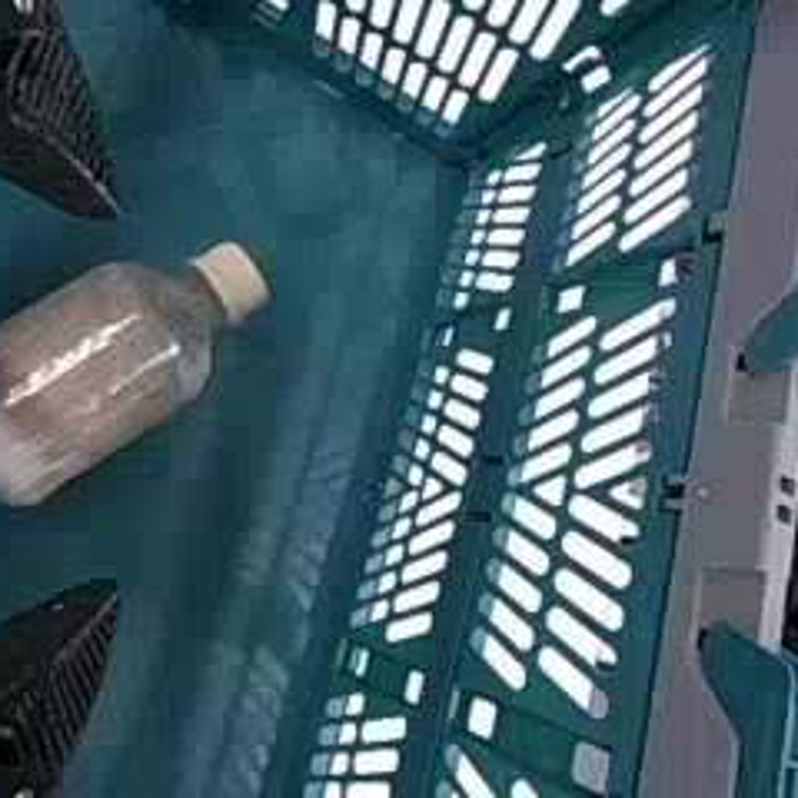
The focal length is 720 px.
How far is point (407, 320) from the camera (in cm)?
42.1
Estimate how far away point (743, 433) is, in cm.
21.2
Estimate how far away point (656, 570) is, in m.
0.222
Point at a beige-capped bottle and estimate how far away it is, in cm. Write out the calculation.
Position in the image: (84, 370)
Edges: (57, 291), (146, 427)
Apparent size = √((146 − 57)² + (427 − 291)²) = 163 px
Physical size ≈ 6.0 cm
Depth = focal length × physical size ÷ apparent size = 720 × 6.0 ÷ 163 = 26.5 cm
